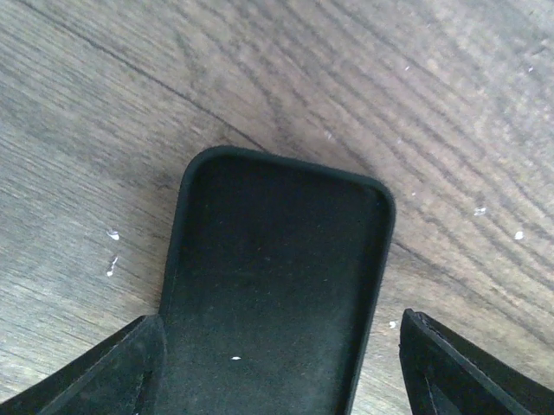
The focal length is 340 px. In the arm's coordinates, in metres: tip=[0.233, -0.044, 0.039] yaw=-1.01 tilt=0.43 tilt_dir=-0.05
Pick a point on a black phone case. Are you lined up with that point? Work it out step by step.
Black phone case: pixel (277, 285)
Spot straight below the gripper: (261, 297)
Offset right in the picture ~ 0.006 m
Offset up in the picture ~ 0.004 m
Picture right, in the arm's axes = (cos(yaw), sin(yaw)) = (cos(-1.01), sin(-1.01)) = (0.532, -0.847)
Picture up, in the arm's axes = (-sin(yaw), cos(yaw)) = (0.847, 0.532)
Move = offset right * picture right + offset up * picture up = 0.006 * (0.532, -0.847) + 0.004 * (0.847, 0.532) = (0.007, -0.003) m
Goal = tip + move = (0.233, -0.044) + (0.007, -0.003) = (0.240, -0.047) m
Length of the move = sqrt(0.007**2 + (-0.003)**2) = 0.008 m
Lined up (within 0.02 m)? 0.008 < 0.02, so yes
